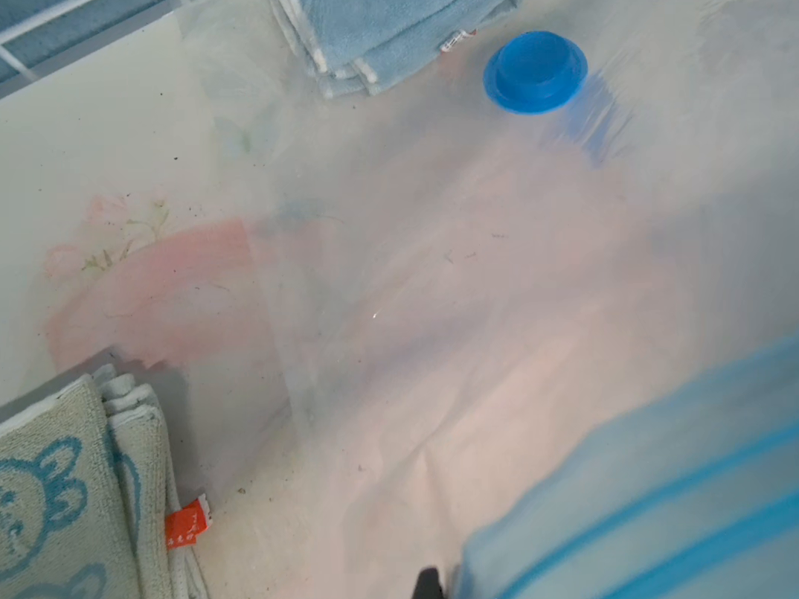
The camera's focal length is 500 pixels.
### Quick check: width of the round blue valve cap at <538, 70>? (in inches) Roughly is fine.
2 in, roughly.

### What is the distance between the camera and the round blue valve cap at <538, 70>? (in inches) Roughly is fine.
It's roughly 11 in from the lens.

